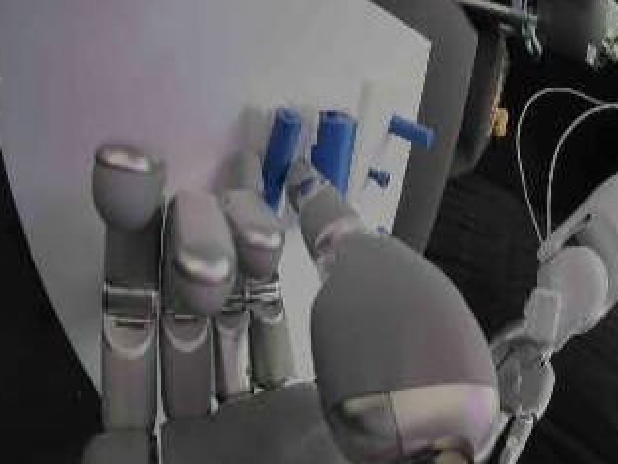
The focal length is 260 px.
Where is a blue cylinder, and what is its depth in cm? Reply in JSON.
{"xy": [331, 154], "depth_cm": 15.5}
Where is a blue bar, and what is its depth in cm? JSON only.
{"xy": [424, 136], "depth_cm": 22.1}
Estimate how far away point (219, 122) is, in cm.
12.3
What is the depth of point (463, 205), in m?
2.138
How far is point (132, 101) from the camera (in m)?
0.090
